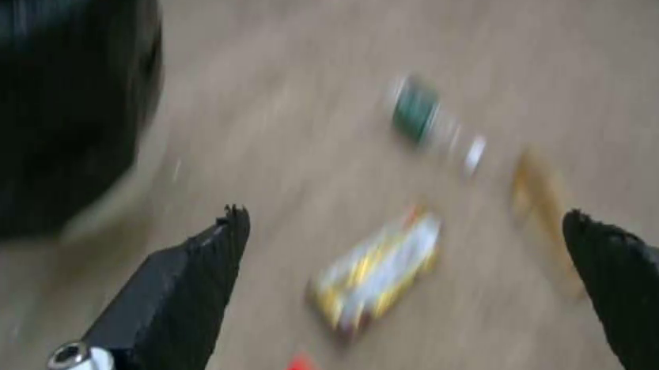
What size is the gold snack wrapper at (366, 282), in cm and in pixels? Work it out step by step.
Real size ≈ 17.5 cm
Opposite edges: (322, 314), (440, 229)
Size in pixels = sqrt((440 - 322)^2 + (314 - 229)^2) = 145 px
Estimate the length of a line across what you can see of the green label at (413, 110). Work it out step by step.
Real size ≈ 5.8 cm
Opposite edges: (396, 103), (431, 117)
Size in pixels = sqrt((431 - 396)^2 + (117 - 103)^2) = 38 px
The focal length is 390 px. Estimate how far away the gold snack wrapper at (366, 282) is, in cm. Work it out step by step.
Depth = focal length * real size / size in pixels = 390 * 17.5 / 145 = 47.1 cm
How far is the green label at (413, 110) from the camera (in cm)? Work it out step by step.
Depth = focal length * real size / size in pixels = 390 * 5.8 / 38 = 59.5 cm
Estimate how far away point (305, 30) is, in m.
0.699
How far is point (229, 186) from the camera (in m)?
0.502
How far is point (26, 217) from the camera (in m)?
0.306
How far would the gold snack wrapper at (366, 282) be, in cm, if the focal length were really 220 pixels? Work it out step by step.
Depth = focal length * real size / size in pixels = 220 * 17.5 / 145 = 26.6 cm
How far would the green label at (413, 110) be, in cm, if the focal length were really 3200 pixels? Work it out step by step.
Depth = focal length * real size / size in pixels = 3200 * 5.8 / 38 = 488.4 cm
